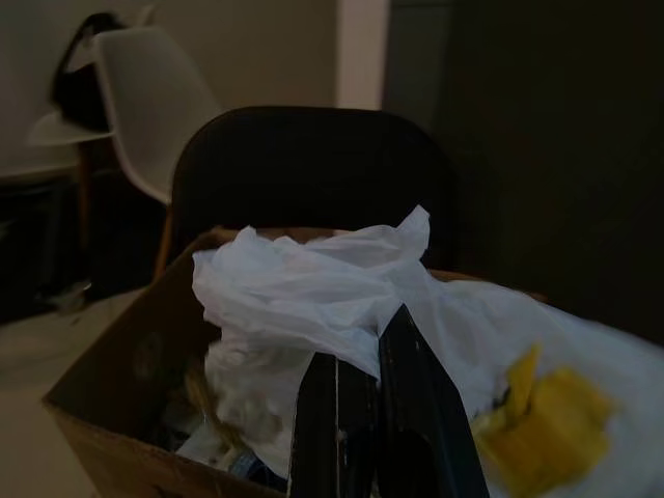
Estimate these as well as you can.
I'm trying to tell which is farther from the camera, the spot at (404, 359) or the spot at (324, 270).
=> the spot at (324, 270)
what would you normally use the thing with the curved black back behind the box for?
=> it's normally used for sitting on.
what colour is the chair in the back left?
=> white
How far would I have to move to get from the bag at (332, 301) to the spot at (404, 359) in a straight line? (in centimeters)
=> 2.2 cm
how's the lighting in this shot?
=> very dim
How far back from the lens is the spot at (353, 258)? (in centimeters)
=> 11.0 cm
